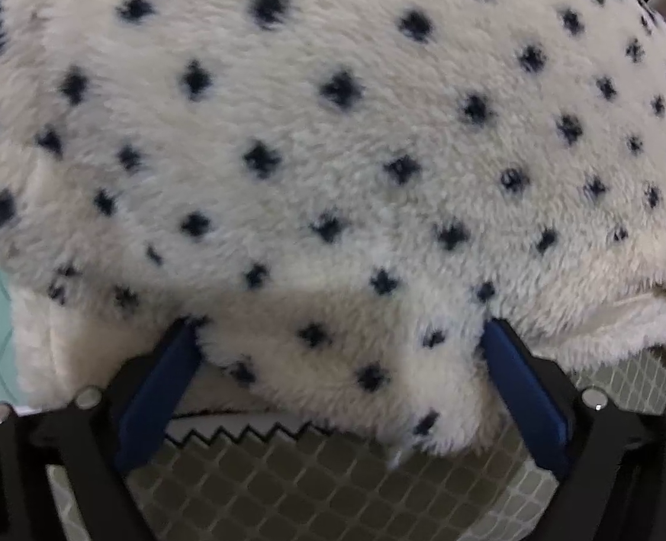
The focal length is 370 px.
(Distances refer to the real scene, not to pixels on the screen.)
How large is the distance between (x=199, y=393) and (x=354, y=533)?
0.07 metres

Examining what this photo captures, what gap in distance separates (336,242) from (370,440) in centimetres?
6.2

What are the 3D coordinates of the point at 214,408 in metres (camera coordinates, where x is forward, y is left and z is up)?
(0.105, 0.037, -0.043)

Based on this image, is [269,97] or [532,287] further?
[532,287]

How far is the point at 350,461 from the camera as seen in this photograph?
4.06 inches

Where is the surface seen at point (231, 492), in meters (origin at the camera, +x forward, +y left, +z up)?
(0.095, 0.031, -0.070)

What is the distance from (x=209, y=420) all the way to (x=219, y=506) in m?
0.03

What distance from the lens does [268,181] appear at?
9.1cm

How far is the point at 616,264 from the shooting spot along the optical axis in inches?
4.34

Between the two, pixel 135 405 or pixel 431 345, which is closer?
pixel 135 405

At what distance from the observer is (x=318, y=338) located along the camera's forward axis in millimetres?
107

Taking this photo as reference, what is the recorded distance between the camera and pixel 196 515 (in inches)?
3.59

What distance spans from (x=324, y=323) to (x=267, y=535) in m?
0.07

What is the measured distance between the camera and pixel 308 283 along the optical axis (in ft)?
0.34

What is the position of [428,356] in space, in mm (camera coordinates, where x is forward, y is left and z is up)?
(109, -29, -27)

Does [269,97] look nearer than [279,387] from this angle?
Yes

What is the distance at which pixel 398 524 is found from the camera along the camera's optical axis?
10.0 cm

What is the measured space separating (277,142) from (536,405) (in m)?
0.10

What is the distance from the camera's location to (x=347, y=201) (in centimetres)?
9.6

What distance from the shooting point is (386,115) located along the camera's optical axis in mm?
88
